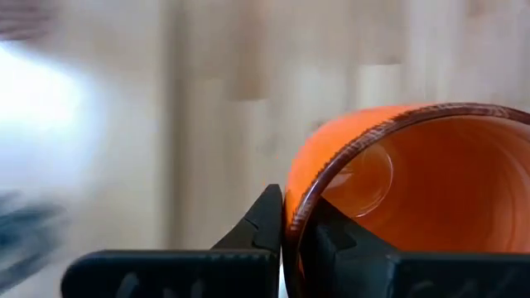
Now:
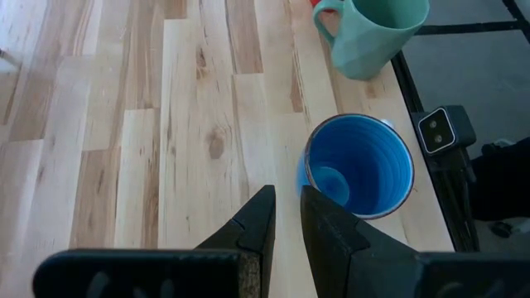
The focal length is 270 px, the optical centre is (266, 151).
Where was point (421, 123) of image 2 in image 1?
out of view
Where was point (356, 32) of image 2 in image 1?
out of view
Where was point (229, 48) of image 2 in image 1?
out of view
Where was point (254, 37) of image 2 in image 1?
out of view
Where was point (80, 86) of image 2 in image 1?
[303, 25]
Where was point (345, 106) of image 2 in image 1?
out of view
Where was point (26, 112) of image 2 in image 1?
[242, 61]
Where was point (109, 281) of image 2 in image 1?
on the gripper
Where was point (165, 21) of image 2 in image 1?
out of view
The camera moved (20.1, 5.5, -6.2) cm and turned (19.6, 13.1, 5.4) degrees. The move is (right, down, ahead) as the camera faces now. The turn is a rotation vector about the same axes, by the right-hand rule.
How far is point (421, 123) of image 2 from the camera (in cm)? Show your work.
Match in image 1: out of view, so can't triangulate
Depth ≈ 32.2 cm
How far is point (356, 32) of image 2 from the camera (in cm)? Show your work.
Match in image 1: out of view, so can't triangulate
Depth ≈ 29.4 cm
